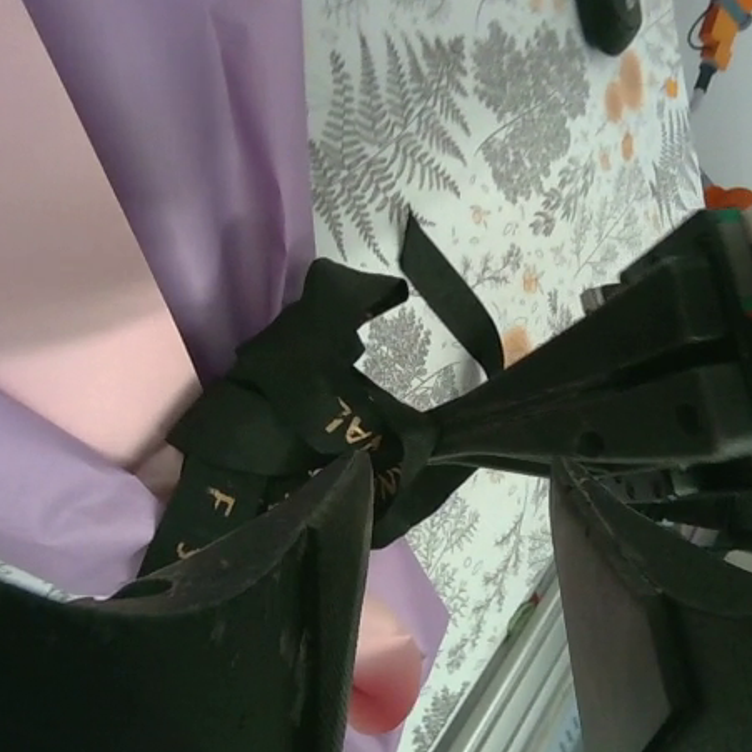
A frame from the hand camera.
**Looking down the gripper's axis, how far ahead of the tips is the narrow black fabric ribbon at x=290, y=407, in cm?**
4.0

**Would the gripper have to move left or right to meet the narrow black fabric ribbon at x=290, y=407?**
left

